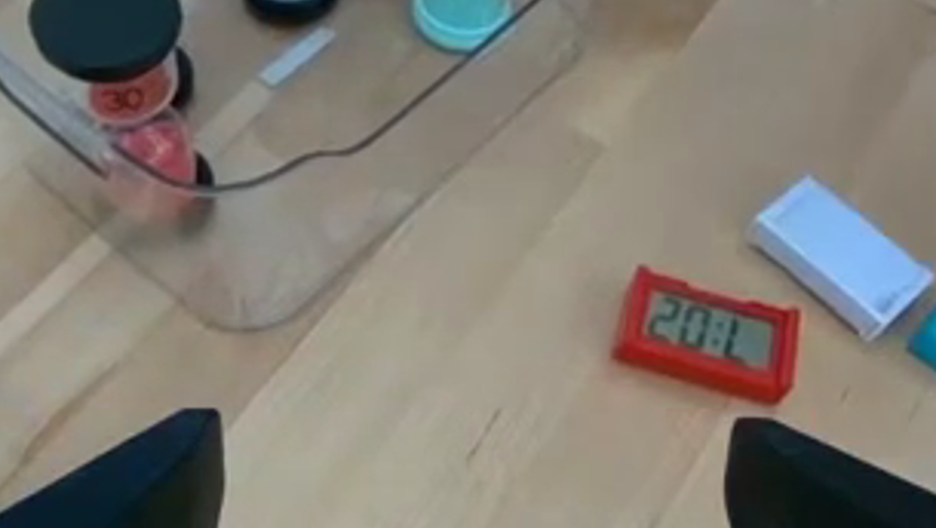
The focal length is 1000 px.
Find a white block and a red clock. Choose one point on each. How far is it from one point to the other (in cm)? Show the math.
White block: at (839, 256), depth ~ 38.0 cm
Red clock: at (707, 336), depth ~ 36.5 cm
Offset across the image ~ 6.4 cm
Depth offset = 38.0 - 36.5 = 1.5 cm
Total distance = sqrt(offset across the image**2 + depth offset**2) = sqrt(6.4**2 + 1.5**2) = 6.6 cm
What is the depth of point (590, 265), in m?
0.392
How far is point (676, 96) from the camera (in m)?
0.438
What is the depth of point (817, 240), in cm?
38.4
